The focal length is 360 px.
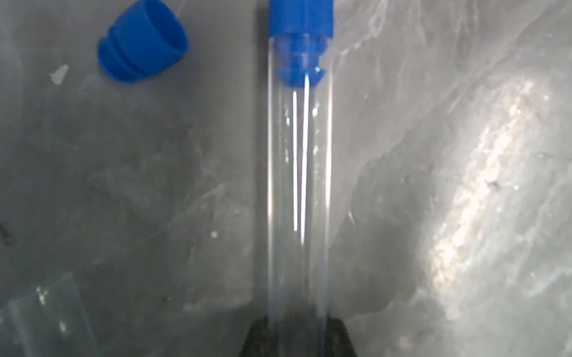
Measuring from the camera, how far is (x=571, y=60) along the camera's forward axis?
83mm

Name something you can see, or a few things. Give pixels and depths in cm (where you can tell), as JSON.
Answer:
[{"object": "blue stopper", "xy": [302, 13], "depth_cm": 8.4}, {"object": "clear test tube", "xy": [300, 199]}]

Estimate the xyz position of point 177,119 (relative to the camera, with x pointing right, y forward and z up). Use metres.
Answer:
(-0.030, 0.101, 0.016)

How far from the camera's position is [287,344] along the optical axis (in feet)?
0.35

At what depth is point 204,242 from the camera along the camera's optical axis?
106mm

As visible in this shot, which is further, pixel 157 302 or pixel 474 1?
pixel 157 302

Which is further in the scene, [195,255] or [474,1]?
[195,255]

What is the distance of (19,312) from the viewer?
0.12 meters

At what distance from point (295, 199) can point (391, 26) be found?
0.05m

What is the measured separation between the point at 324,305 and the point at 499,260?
47 mm

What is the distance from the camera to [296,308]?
104 mm

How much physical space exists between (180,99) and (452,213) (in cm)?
7.8

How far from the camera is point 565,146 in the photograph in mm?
87

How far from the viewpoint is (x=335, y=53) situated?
0.301 feet

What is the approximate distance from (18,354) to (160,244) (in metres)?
0.06

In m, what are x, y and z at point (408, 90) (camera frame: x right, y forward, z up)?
(0.032, 0.090, 0.021)

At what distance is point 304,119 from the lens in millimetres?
96
